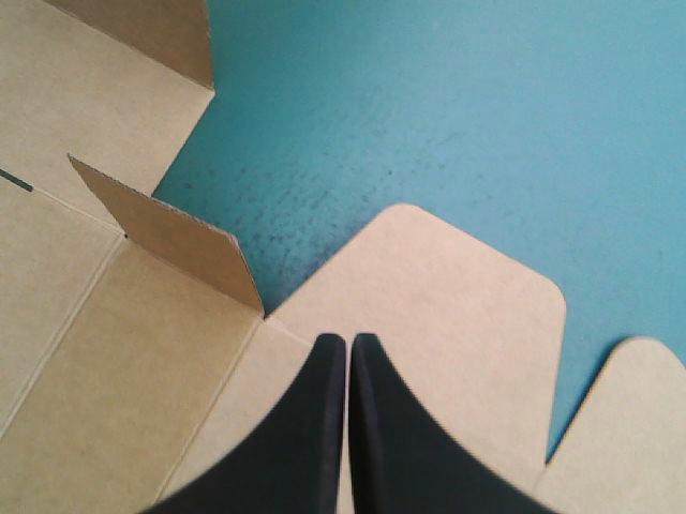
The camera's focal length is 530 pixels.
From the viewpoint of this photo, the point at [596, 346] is 12.3 in away.
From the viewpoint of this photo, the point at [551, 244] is 12.6 in away.
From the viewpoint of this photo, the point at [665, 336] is 12.4 in away.
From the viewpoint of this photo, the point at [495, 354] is 12.2 in away.
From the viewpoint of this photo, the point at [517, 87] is 12.9 in away.
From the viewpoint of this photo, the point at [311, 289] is 12.1 in away.
